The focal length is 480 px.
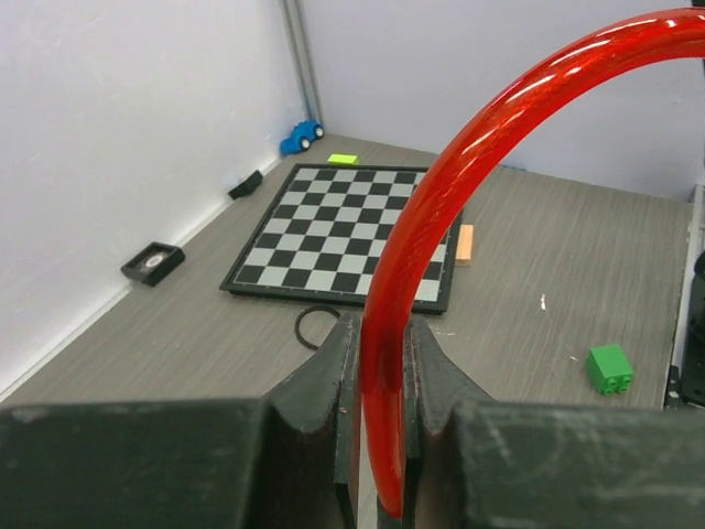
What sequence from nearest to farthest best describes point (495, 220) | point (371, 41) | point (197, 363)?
point (197, 363) < point (495, 220) < point (371, 41)

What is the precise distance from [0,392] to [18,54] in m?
0.41

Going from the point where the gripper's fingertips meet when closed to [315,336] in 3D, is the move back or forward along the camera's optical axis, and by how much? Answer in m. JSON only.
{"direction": "forward", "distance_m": 0.462}

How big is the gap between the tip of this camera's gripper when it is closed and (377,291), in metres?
0.03

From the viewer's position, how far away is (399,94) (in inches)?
34.82

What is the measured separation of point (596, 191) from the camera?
29.17 inches

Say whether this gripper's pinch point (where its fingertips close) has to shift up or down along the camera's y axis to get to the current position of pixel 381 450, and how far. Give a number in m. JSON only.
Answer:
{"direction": "down", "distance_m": 0.035}

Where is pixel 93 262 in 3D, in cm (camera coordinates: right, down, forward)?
(-36.9, -0.2, 70.6)

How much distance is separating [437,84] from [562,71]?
2.572 ft

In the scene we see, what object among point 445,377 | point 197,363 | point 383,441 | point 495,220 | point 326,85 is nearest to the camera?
point 445,377

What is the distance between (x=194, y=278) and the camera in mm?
729

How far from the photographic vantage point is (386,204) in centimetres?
75.8

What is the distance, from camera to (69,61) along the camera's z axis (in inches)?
24.06

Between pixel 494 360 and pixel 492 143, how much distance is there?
1.573 feet

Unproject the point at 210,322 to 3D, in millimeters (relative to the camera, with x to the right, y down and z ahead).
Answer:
(-190, 78, 659)

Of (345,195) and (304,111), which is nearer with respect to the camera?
(345,195)

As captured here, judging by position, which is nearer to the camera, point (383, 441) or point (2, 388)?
point (383, 441)

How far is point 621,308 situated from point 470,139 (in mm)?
562

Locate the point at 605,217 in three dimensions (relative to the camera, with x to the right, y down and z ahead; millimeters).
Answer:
(383, -71, 692)

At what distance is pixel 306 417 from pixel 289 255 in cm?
64.2

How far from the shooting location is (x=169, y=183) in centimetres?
77.9

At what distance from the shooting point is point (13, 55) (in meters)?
0.56

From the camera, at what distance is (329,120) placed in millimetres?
1015

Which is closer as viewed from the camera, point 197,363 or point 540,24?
point 197,363

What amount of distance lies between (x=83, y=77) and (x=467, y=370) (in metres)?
0.60

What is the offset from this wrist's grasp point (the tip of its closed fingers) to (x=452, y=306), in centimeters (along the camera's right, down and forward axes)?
(12.3, 3.6, 46.3)

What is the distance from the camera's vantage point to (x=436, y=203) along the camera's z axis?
0.361ft
